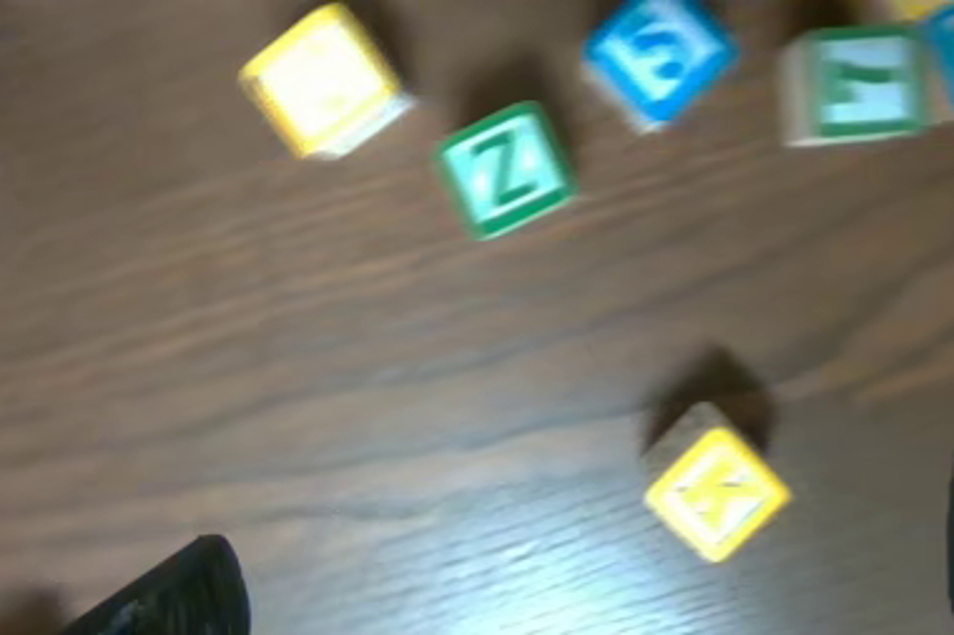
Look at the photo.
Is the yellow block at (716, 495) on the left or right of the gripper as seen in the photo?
Right
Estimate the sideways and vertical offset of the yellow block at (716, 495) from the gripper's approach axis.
Right by 1.6 in, down by 3.2 in
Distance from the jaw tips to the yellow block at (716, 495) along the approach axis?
4.6 in
